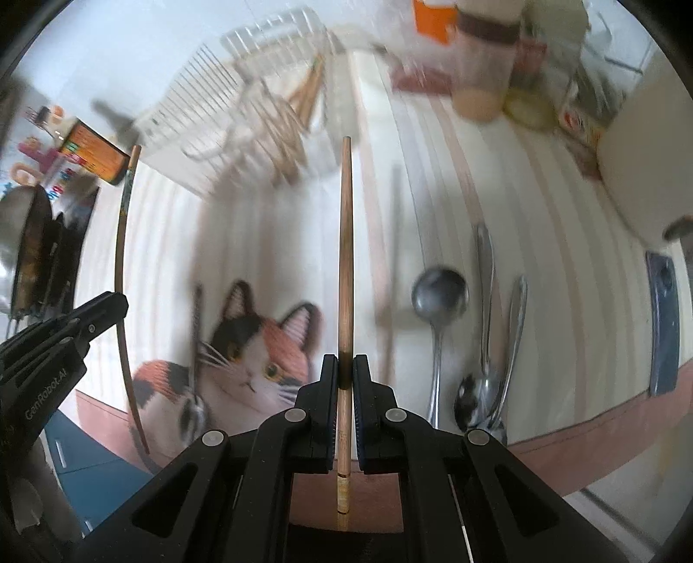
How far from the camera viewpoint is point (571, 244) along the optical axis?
16.6 cm

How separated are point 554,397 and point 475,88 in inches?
10.85

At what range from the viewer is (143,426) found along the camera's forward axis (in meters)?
0.21

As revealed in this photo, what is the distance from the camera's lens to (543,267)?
0.552ft

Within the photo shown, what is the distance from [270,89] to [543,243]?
0.37 meters

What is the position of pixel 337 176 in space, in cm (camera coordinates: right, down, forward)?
(-0.7, -10.3, 21.9)

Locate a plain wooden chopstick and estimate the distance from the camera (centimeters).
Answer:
(345, 242), 12.0 centimeters

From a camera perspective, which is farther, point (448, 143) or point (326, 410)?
point (448, 143)

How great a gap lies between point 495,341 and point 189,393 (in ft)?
0.85

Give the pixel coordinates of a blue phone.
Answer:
(662,320)

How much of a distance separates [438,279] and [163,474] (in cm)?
17.7

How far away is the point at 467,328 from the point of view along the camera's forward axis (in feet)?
0.57

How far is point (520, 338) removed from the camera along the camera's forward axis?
0.533ft

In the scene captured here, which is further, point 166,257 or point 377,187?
point 166,257

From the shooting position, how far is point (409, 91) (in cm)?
22.9

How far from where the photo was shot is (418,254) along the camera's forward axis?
191 mm

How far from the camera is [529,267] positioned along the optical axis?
0.562 feet

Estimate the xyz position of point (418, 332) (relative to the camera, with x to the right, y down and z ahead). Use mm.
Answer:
(50, 26, 179)

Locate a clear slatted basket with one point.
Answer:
(190, 87)

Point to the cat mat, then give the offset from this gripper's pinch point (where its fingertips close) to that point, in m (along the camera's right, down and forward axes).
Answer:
(259, 346), offset (-0.068, 0.004, 0.069)

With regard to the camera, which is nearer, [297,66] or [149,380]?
[149,380]
